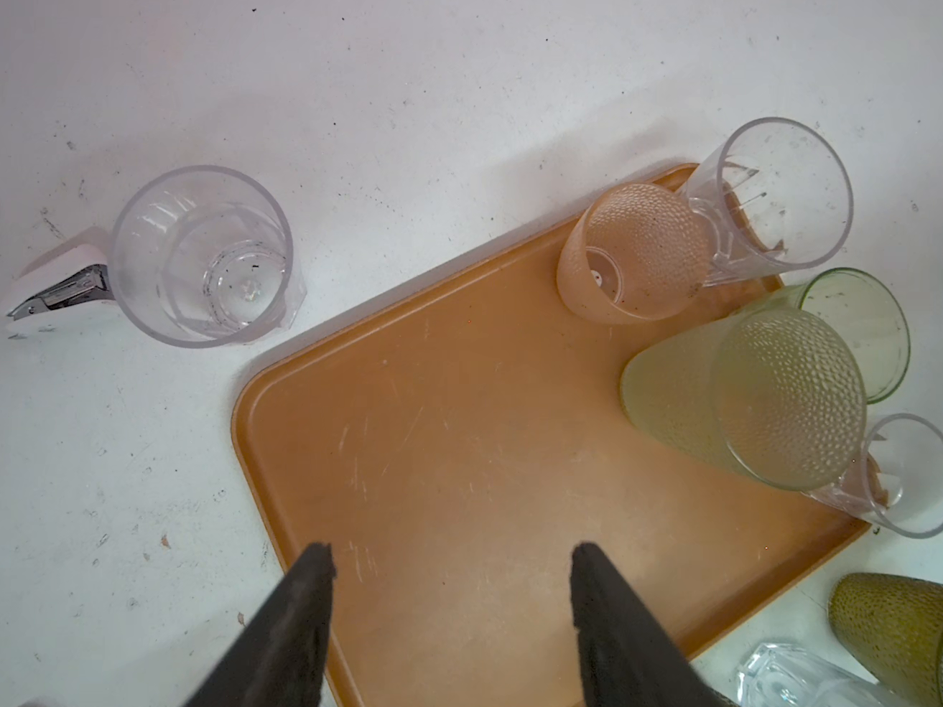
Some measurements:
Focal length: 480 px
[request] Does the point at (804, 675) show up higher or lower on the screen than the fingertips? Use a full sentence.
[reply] The point at (804, 675) is lower in the photo.
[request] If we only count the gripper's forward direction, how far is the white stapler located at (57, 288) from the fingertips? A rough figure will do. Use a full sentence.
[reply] In the pointing direction, the distance still to close between the jaws and the white stapler located at (57, 288) is 20 centimetres.
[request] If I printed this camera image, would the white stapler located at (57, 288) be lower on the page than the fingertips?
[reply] No.
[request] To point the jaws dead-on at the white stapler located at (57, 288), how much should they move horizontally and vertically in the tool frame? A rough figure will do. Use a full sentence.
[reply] The alignment correction needed for the white stapler located at (57, 288) in the gripper frame is 23 centimetres left and 3 centimetres down.
